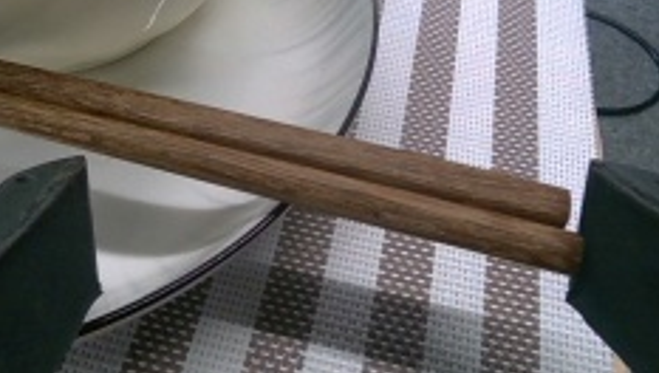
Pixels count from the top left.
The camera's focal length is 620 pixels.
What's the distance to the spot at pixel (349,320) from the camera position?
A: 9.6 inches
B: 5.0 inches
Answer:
B
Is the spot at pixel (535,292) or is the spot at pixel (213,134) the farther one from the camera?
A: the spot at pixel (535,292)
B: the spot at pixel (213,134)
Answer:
A
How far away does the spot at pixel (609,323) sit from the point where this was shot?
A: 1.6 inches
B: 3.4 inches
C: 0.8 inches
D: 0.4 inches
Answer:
B
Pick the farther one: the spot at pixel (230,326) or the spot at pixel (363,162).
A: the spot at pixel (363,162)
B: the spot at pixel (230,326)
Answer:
B
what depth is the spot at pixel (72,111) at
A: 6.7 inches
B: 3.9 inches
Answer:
B
